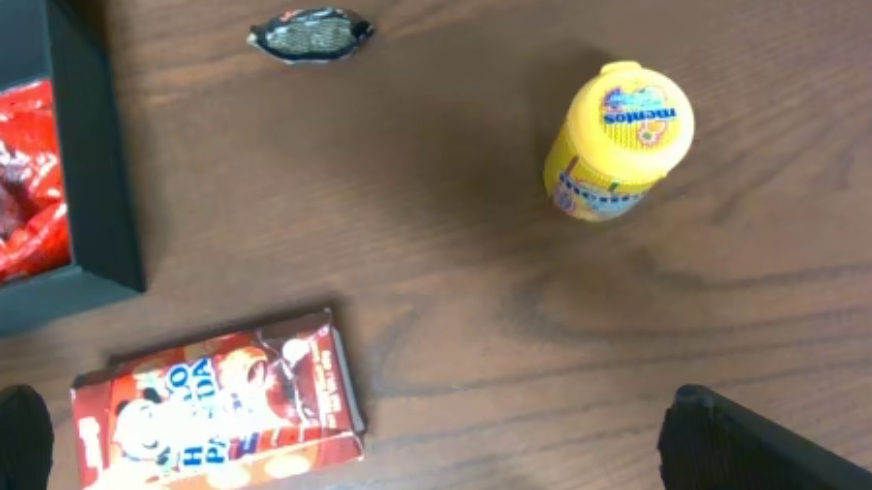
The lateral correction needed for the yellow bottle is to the right.
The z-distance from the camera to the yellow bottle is 290 mm.
